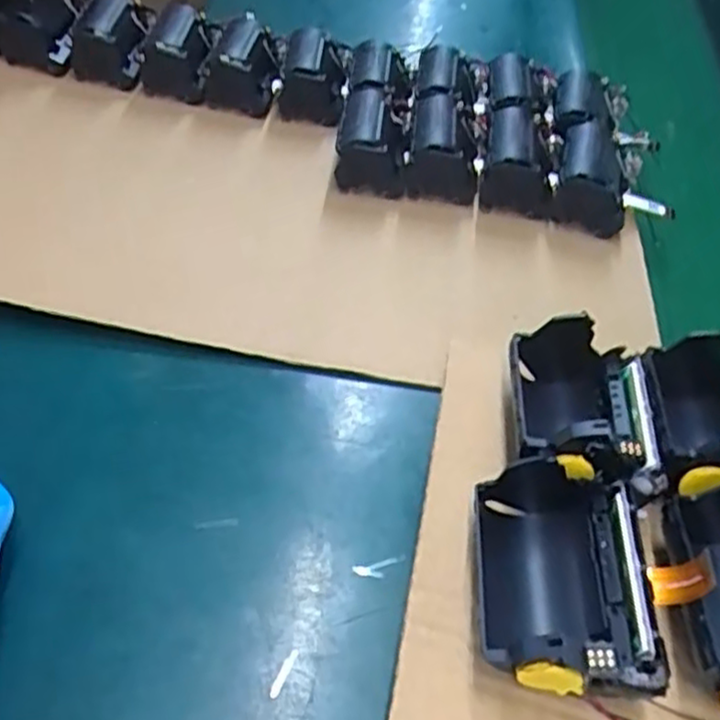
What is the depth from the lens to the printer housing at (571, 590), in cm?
24.7
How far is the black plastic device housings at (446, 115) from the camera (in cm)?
50.0
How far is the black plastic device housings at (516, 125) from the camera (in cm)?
49.3
